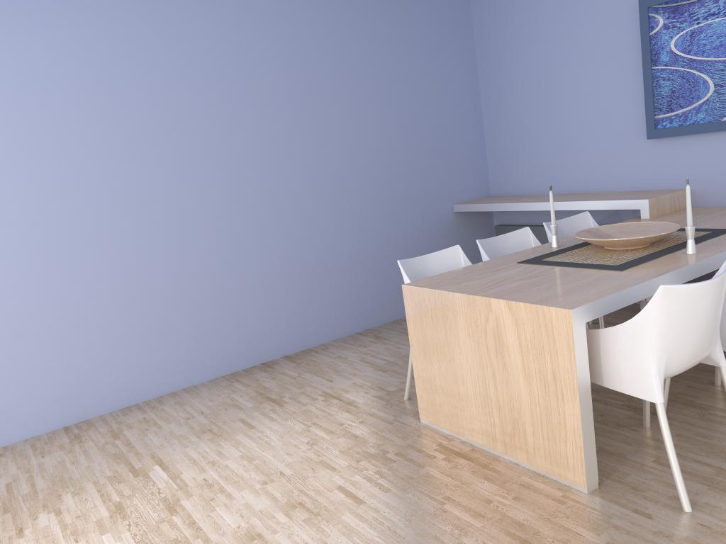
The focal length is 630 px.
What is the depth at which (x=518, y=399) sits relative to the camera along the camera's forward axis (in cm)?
255

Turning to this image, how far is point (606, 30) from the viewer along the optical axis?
4.41 meters

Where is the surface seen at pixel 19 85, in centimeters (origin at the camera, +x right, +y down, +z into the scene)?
(-196, -107, 360)

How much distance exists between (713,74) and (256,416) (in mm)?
3412

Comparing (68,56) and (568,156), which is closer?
(68,56)

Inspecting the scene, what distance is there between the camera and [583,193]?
15.9ft

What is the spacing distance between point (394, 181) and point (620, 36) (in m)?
1.91

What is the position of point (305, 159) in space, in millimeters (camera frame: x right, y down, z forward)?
(-426, -828, 4630)

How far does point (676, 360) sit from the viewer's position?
7.26 feet

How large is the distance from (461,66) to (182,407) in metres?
3.59

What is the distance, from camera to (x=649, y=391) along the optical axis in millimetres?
2218

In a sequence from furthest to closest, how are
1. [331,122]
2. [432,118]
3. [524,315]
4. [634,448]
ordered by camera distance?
[432,118] → [331,122] → [634,448] → [524,315]

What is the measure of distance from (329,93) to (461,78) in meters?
1.35

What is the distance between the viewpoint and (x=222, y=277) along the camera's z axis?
4.35m

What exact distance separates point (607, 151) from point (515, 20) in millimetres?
1351

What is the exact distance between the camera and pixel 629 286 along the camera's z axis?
7.96 ft

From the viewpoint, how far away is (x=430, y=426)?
312cm

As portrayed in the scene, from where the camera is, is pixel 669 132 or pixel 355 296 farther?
pixel 355 296

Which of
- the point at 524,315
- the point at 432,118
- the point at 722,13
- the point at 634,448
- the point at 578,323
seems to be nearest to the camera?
the point at 578,323

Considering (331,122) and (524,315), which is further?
(331,122)

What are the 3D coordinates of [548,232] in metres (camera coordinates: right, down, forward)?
(1.15, -0.25, 3.92)

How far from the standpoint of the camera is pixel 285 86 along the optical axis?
4.50 m

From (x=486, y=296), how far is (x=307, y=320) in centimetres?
235
